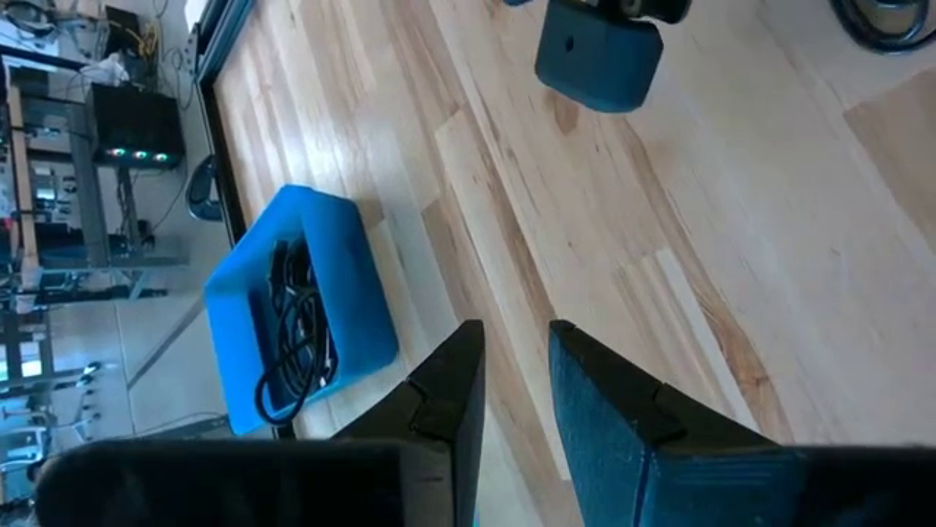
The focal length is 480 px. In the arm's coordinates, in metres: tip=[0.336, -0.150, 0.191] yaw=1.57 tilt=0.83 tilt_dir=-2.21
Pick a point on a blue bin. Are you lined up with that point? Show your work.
Blue bin: pixel (316, 217)
Spot straight below the gripper: (727, 331)
Offset right in the image ~ -0.311 m
Offset up in the image ~ 0.098 m
Image right, in the arm's axes = (cos(yaw), sin(yaw)) = (cos(1.57), sin(1.57)) = (0.001, 1.000)
Image up, in the arm's axes = (-sin(yaw), cos(yaw)) = (-1.000, 0.001)
Move = offset right * image right + offset up * image up = -0.311 * (0.001, 1.000) + 0.098 * (-1.000, 0.001) = (-0.098, -0.311) m
Target = tip + move = (0.336, -0.150) + (-0.098, -0.311) = (0.238, -0.461) m
Length of the move = sqrt((-0.098)**2 + (-0.311)**2) = 0.326 m
Lined up (within 0.02 m)? 0.326 >= 0.02, so no
